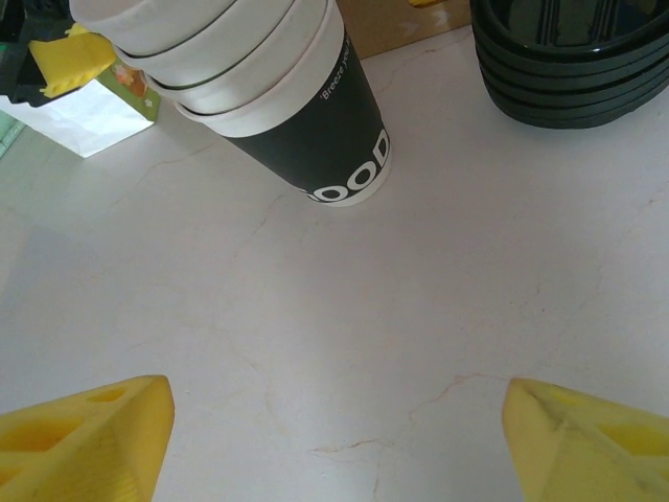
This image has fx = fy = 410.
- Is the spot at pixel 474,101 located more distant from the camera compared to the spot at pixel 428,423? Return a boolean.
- True
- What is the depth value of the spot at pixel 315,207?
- 270 millimetres.
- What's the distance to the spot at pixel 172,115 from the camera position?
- 395 millimetres.
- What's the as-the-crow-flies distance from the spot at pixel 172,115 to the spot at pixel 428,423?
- 355 millimetres.
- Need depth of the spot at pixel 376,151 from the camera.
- 229 millimetres.
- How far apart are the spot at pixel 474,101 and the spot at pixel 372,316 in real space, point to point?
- 140 millimetres.
